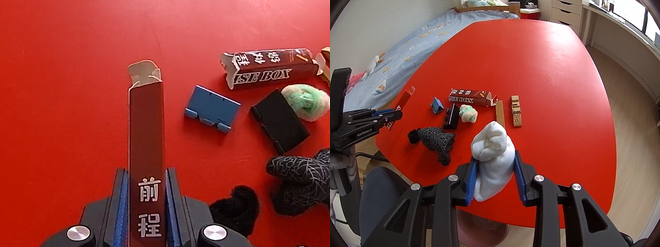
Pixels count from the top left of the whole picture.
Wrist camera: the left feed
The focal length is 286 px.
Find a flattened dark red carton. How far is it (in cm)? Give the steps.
Position in the image: (146, 147)
Endpoints: (127, 165), (165, 165)
Size in the image = 165 - 127 = 38 px
True size ≈ 1.5 cm
Distance from the camera = focal length * true size / size in the image = 286 * 1.5 / 38 = 11.3 cm
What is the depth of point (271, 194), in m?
0.16
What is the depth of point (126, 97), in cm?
19.1
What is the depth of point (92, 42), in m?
0.21
